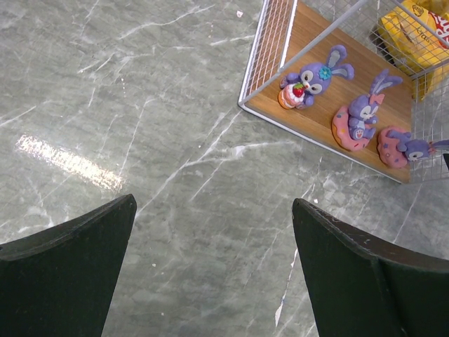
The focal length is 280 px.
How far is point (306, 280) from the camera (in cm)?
12.1
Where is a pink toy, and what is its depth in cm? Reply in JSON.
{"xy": [340, 130], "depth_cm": 34.7}
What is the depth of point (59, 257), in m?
0.083
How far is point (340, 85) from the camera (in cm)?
38.7
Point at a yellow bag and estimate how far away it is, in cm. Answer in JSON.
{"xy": [417, 50], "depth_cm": 44.4}
